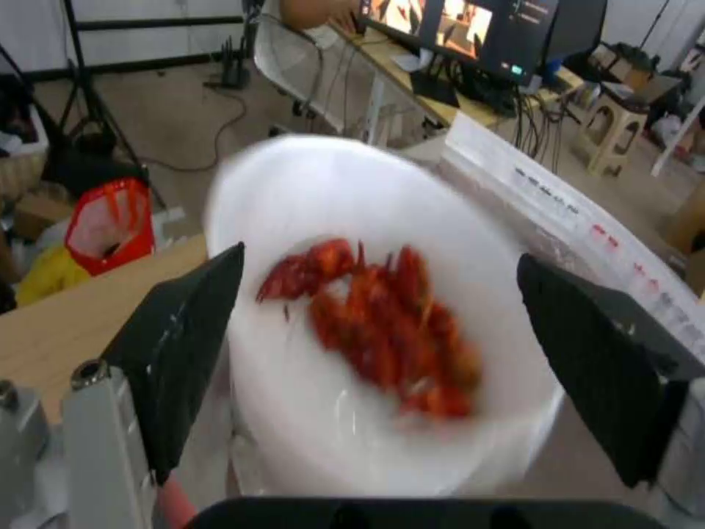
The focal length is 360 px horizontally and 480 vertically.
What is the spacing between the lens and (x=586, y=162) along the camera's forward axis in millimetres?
2946

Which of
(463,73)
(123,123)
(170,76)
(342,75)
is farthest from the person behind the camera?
(170,76)

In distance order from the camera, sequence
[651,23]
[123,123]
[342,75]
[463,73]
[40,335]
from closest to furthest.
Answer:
[40,335] → [463,73] → [342,75] → [123,123] → [651,23]

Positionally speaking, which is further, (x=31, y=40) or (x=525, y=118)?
(x=31, y=40)

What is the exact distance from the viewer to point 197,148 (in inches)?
80.78

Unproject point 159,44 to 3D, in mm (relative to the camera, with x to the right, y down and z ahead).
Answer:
(-1313, -1113, 2381)

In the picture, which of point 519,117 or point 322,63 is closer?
point 519,117

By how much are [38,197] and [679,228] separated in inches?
146.65

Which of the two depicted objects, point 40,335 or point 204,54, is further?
point 204,54

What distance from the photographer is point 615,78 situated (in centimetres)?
348.5

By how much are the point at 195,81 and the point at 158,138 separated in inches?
23.40

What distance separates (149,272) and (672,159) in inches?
176.77

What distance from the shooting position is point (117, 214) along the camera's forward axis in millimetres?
1302

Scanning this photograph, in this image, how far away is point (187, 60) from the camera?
100.06 inches

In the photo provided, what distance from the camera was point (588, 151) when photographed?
2.980m

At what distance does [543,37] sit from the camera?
1139 millimetres

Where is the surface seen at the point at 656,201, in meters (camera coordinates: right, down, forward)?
(2.430, -0.378, 2.849)

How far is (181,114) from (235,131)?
334 millimetres

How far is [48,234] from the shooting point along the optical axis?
4.095 feet

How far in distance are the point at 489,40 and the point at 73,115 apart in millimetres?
2015

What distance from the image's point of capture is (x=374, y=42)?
4.448ft

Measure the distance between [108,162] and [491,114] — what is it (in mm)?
1652

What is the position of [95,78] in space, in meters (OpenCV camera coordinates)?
(-1.609, -0.862, 2.183)
